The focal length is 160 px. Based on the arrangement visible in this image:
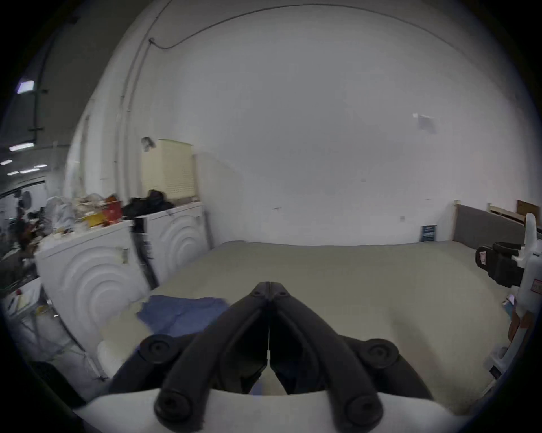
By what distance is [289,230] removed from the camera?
118.5 cm

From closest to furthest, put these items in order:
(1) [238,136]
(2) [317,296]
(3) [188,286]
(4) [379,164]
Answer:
(2) [317,296] → (3) [188,286] → (4) [379,164] → (1) [238,136]

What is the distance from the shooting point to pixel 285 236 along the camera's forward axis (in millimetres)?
1200

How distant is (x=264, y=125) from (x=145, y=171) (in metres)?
0.94

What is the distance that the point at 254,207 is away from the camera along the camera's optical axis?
1.22m

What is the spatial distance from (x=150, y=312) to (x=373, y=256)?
1162 millimetres

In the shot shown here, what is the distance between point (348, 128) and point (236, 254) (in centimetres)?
116.7

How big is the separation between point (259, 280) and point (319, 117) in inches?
43.89

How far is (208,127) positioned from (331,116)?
993 millimetres

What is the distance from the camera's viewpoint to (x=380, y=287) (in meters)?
0.54

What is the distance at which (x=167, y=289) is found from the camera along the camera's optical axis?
0.61 metres

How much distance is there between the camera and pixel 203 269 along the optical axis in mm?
819

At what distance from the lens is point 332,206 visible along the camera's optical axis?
3.520 feet

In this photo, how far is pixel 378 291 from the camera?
1.690 feet

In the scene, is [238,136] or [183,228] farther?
[238,136]

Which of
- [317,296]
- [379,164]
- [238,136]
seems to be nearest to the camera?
[317,296]

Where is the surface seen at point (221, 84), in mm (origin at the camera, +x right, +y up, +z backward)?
(-446, 1175, -1054)

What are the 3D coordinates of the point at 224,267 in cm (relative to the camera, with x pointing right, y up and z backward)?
(-26.6, -28.2, -85.2)

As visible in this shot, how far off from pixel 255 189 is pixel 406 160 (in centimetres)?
118.4

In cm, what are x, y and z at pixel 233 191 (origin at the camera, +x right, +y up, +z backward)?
(-30.3, 20.5, -123.8)

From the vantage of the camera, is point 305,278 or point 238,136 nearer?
point 305,278

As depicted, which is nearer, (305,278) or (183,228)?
(305,278)

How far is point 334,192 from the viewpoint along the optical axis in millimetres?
1054
